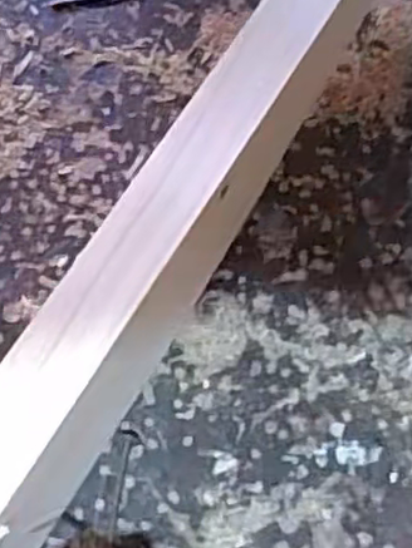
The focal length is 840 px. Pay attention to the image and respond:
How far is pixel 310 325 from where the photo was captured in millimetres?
429

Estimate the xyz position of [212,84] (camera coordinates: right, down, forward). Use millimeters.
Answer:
(4, -88, 384)

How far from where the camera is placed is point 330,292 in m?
0.43

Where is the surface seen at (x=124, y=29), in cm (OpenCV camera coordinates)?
(-4.7, -14.3, 47.8)

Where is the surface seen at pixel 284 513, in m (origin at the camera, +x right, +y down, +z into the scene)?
(0.034, 0.105, 0.402)

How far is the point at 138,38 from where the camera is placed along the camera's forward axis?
0.48m

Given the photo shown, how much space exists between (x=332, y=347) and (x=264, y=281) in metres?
0.05

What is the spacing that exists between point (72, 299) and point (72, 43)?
0.19m

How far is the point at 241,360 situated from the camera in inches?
16.65

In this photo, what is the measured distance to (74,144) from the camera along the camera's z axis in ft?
1.49

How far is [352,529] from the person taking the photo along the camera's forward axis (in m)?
0.40

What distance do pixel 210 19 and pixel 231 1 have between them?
18mm

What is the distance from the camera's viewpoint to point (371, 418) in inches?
16.44

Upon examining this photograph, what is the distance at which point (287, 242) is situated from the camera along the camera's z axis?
0.44m

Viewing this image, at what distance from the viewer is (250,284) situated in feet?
1.43

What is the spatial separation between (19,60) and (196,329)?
18.4 cm
